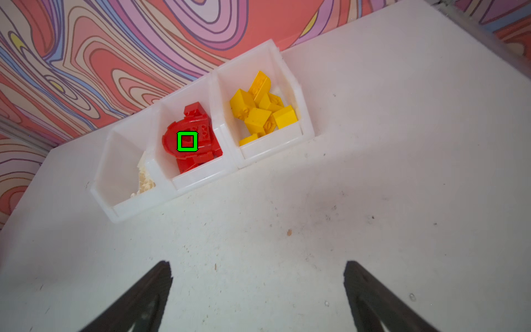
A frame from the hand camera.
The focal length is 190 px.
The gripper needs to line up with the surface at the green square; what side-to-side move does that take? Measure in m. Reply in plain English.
To be in line with the surface at the green square, the fingertips should slide 0.113 m to the left.
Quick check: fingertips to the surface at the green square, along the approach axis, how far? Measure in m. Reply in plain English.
Along the tool axis, the surface at the green square sits beyond the tool tip by 0.245 m.
